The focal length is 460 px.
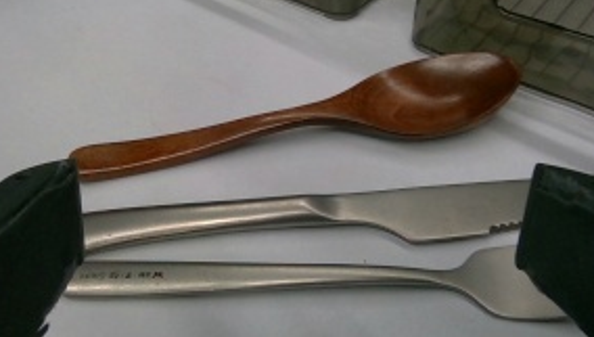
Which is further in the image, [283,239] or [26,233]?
[283,239]

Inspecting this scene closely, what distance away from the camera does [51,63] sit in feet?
0.769

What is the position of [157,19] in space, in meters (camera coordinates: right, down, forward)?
(-0.081, -0.086, 0.253)

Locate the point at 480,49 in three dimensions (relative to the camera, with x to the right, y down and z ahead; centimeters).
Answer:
(7.8, -5.1, 19.9)

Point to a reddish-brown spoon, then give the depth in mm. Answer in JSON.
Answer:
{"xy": [302, 114], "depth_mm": 182}

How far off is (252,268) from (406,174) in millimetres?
67

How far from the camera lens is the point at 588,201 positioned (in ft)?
0.252

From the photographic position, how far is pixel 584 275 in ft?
0.258

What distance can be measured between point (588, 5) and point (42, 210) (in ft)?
0.844

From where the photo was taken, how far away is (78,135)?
0.648 ft

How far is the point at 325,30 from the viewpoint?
234 millimetres

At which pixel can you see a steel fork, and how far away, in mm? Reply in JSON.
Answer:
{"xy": [281, 277], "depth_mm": 147}

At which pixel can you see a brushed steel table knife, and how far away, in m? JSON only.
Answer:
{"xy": [375, 210], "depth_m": 0.161}

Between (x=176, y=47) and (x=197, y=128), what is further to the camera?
(x=176, y=47)

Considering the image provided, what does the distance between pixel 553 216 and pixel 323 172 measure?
0.099 metres

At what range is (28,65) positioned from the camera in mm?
234

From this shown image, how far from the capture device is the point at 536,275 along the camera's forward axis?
88 mm

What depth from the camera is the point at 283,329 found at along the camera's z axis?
0.139 metres

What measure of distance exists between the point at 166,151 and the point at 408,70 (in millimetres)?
104
